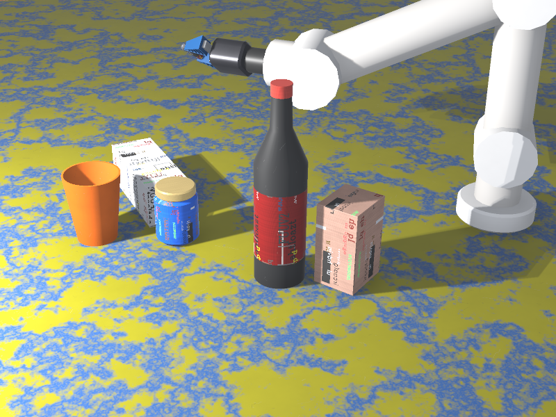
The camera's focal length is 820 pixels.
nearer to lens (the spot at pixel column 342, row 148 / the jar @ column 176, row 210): The jar @ column 176, row 210
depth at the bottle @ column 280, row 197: 3.7 ft
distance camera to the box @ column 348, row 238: 3.8 ft
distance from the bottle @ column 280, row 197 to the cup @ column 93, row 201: 1.0 ft
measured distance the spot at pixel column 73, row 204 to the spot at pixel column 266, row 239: 1.0 ft
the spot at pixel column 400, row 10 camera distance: 4.1 ft
